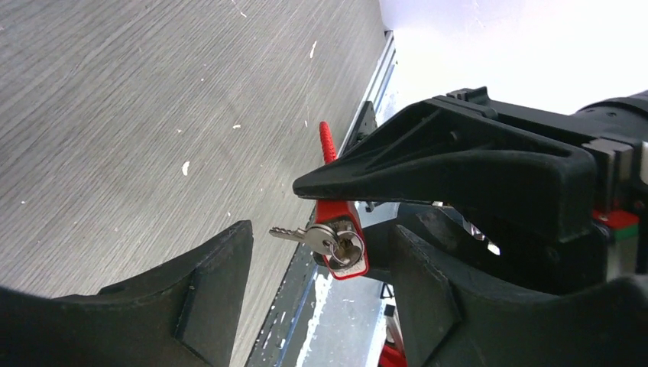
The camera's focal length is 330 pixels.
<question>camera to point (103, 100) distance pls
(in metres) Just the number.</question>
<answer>0.186</answer>
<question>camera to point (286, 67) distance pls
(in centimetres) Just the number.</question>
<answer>35.1</answer>
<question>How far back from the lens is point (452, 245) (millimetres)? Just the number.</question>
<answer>154</answer>
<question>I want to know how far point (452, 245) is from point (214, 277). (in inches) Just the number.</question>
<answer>4.3</answer>
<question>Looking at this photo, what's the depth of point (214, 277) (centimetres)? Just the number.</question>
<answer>9.7</answer>
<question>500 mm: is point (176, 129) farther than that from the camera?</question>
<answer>no</answer>
